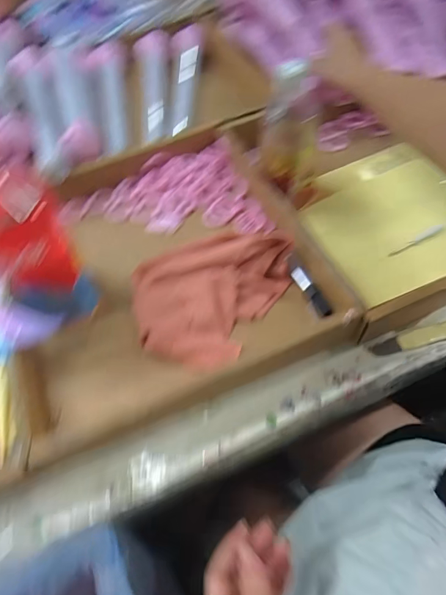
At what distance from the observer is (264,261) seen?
474mm

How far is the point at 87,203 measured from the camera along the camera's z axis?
23.19 inches

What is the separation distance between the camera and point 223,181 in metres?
0.595

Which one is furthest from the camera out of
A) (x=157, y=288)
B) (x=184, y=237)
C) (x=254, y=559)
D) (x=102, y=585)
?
(x=184, y=237)

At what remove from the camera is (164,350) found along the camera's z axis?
445 mm

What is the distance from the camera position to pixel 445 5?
669 millimetres

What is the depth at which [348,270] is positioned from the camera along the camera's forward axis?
492 millimetres

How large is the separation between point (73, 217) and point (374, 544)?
52.2 cm

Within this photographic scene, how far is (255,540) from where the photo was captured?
324 millimetres

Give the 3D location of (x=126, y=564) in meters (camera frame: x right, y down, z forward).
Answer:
(-0.079, 0.218, 0.329)

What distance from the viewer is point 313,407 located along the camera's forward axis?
418 millimetres

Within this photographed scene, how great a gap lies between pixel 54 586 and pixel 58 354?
0.212m

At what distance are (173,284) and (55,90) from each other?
18.67 inches

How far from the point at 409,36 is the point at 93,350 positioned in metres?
0.683

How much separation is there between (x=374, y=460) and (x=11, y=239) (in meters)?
0.442

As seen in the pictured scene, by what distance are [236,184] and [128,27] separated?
496 millimetres

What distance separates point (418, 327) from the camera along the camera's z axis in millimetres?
461

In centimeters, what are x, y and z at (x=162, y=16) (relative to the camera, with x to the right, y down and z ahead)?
(-12.7, -59.2, 84.9)

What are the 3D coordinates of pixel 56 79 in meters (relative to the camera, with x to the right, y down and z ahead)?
(-0.291, -0.380, 0.704)

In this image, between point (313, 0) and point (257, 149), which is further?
point (313, 0)

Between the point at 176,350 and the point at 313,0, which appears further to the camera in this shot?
the point at 313,0

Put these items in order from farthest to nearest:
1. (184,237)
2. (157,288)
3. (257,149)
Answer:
1. (257,149)
2. (184,237)
3. (157,288)

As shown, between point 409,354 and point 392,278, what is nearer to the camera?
point 409,354
